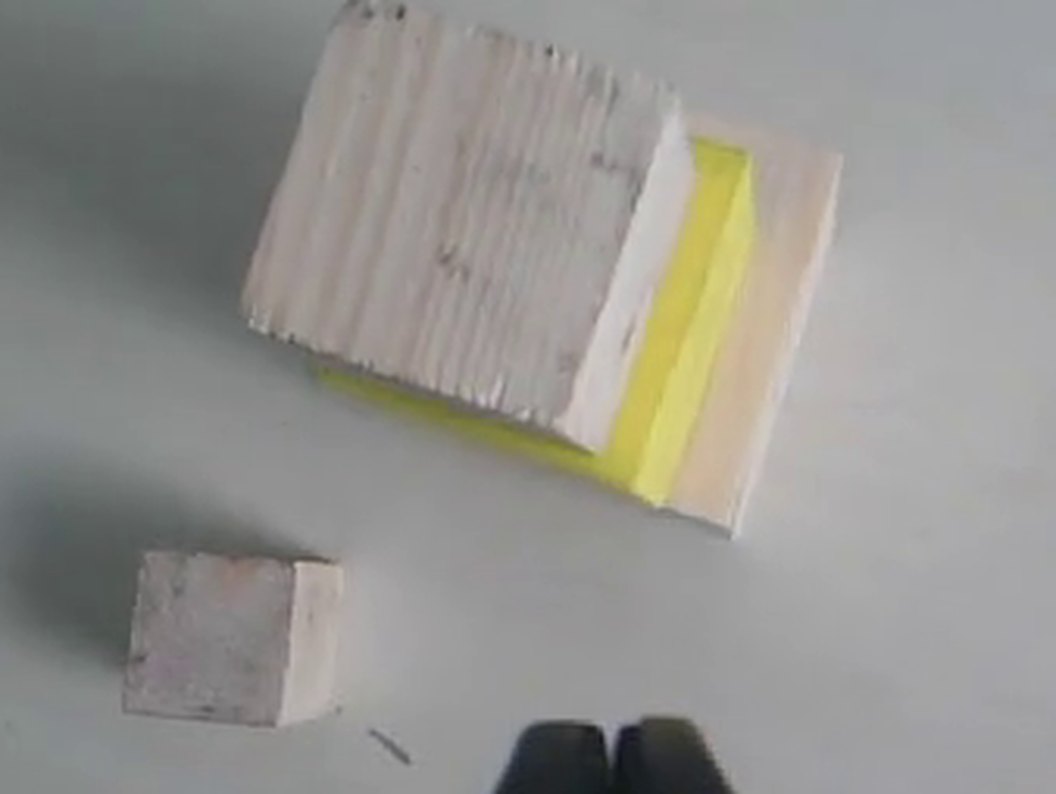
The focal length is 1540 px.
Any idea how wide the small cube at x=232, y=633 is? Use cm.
Roughly 5 centimeters
